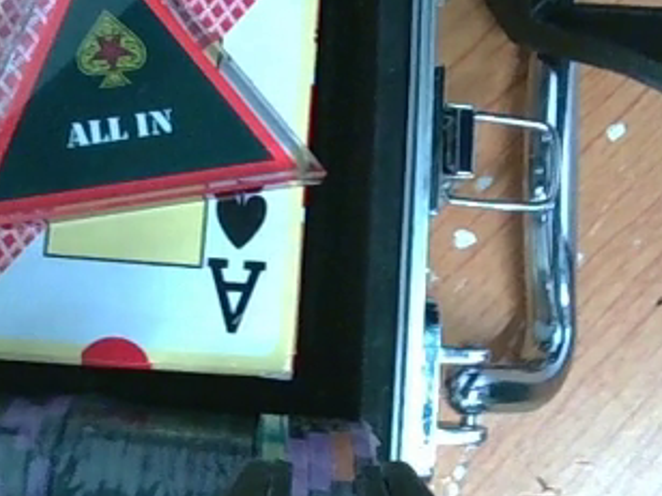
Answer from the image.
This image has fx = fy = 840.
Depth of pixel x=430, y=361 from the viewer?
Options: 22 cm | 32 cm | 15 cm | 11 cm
15 cm
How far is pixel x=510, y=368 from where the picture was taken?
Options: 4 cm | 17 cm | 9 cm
17 cm
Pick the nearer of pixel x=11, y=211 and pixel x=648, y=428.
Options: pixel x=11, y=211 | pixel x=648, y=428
pixel x=11, y=211
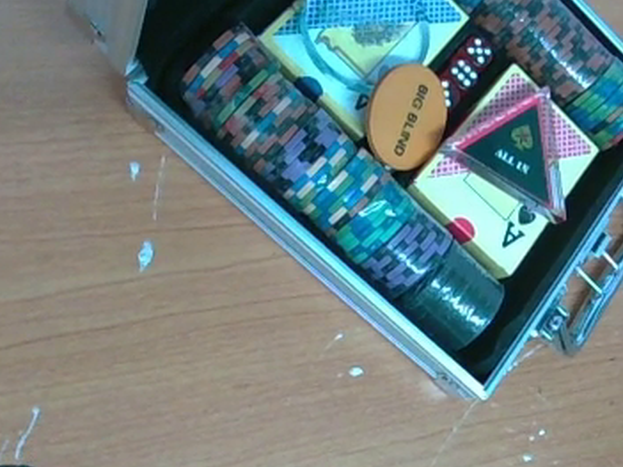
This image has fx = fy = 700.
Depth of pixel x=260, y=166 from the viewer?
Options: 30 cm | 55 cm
30 cm
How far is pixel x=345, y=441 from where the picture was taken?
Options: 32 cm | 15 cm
32 cm
